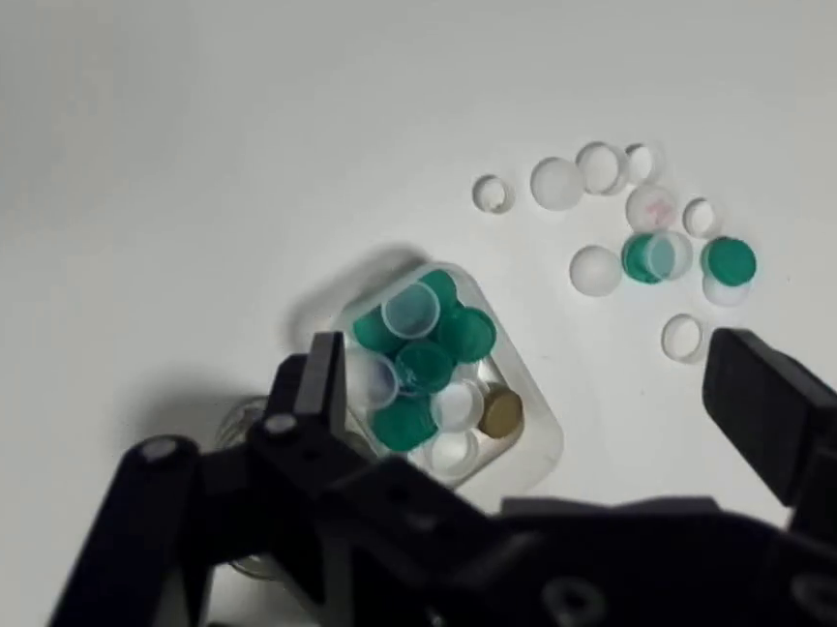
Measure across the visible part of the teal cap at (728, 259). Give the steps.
Real size ≈ 4.6 cm
Endpoints: (705, 248), (754, 273)
Size in pixels = √((754 - 705)² + (273 - 248)²) = 55 px
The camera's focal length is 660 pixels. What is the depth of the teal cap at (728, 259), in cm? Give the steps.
Distance from the camera = focal length × real size / size in pixels = 660 × 4.6 / 55 = 55.2 cm
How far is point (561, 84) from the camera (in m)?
0.501
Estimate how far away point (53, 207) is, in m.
0.413
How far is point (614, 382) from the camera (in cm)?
54.4
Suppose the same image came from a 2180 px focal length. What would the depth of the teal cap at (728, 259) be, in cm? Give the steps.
Distance from the camera = focal length × real size / size in pixels = 2180 × 4.6 / 55 = 182.3 cm
